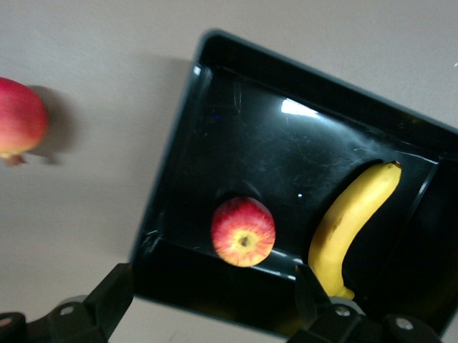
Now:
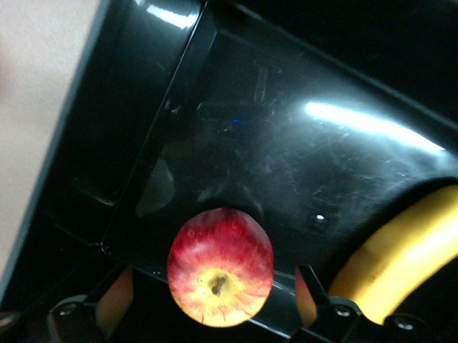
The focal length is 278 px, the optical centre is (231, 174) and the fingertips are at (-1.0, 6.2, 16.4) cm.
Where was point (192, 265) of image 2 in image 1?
[228, 230]
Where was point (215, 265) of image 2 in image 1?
[242, 228]
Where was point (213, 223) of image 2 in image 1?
[236, 205]
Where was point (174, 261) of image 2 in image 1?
[217, 230]
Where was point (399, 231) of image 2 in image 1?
[348, 197]
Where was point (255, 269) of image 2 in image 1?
[264, 227]
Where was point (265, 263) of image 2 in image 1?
[270, 223]
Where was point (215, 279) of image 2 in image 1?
[242, 238]
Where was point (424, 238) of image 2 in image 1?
[361, 199]
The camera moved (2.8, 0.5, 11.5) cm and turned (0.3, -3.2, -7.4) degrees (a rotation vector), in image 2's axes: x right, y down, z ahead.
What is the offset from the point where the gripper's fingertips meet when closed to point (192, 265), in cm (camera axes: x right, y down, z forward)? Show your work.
Same point in image 1: (228, 230)
Lens distortion: small
Corrected for the turn = (228, 230) rotated by (-0.3, 3.2, 7.4) degrees = (236, 232)
Parallax in x = 236 − 192 = 44 px
Pixels from centre = 236 − 231 = 5 px
Depth = (focal length × move right − pixels from centre × move ahead) / parallax = (278 × 2.8 − 5 × 11.5) / 44 = (778.4 − 57.5) / 44 = 720.9 / 44 = 16.4 cm
Right of the camera = (x − centre x) × depth / focal length = (192 − 231) × 16.4 / 278 = -2.3 cm
Down from the camera = (y − centre y) × depth / focal length = (265 − 174) × 16.4 / 278 = 5.4 cm
Offset = (right, down, depth) − fingertips = (-2.3, 5.4, 16.4) − (-1.0, 6.2, 16.4) = (-1.3, -0.8, 0.0) cm
Between the fingers? yes
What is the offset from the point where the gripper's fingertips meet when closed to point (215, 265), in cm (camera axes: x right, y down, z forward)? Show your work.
Same point in image 1: (242, 228)
Lens distortion: small
Corrected for the turn = (242, 228) rotated by (-0.3, 3.2, 7.4) degrees = (250, 232)
Parallax in x = 250 − 215 = 35 px
Pixels from centre = 250 − 231 = 19 px
Depth = (focal length × move right − pixels from centre × move ahead) / parallax = (278 × 2.8 − 19 × 11.5) / 35 = (778.4 − 218.5) / 35 = 559.9 / 35 = 16.0 cm
Right of the camera = (x − centre x) × depth / focal length = (215 − 231) × 16.0 / 278 = -0.9 cm
Down from the camera = (y − centre y) × depth / focal length = (265 − 174) × 16.0 / 278 = 5.2 cm
Offset = (right, down, depth) − fingertips = (-0.9, 5.2, 16.0) − (-1.0, 6.2, 16.4) = (0.1, -1.0, -0.4) cm
Between the fingers? yes
